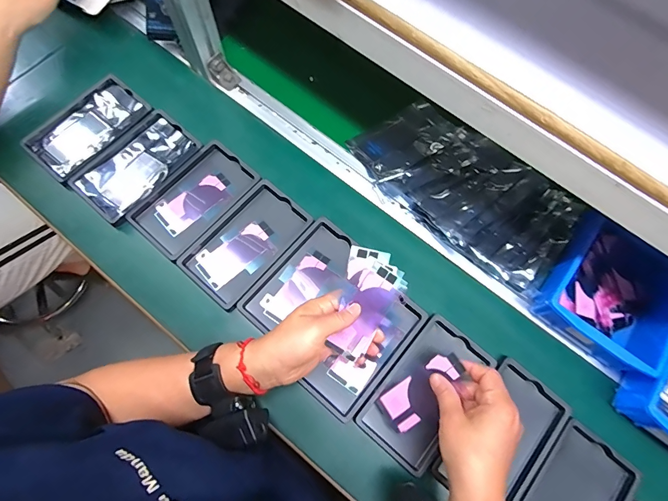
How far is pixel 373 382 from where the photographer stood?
430 mm

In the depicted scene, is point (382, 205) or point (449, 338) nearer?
point (449, 338)

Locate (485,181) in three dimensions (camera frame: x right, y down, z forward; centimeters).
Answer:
(20.2, -9.3, 49.9)

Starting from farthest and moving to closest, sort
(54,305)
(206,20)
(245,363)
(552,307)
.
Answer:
(54,305), (206,20), (552,307), (245,363)

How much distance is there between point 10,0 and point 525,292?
2.475 ft

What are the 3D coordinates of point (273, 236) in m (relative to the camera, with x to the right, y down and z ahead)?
(-0.080, -0.019, 0.490)

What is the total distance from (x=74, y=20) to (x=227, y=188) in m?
0.358

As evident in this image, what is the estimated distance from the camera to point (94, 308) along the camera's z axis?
3.888 ft

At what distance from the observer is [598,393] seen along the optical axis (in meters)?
0.461

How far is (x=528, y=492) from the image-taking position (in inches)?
15.72

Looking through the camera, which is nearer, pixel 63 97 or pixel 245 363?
pixel 245 363

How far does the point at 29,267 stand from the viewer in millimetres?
728

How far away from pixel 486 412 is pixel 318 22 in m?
0.412

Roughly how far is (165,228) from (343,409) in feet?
1.045

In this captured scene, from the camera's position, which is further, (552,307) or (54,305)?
(54,305)

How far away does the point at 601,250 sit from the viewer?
486mm

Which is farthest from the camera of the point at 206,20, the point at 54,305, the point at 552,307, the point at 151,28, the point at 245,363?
the point at 54,305

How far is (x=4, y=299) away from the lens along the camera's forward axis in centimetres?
74.1

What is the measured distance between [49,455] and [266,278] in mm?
267

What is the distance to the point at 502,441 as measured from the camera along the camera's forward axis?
324mm

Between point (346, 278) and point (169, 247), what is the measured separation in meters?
0.238

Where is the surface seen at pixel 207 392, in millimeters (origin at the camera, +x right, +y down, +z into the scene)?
(-123, 139, 363)

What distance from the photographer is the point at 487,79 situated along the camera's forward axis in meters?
0.309
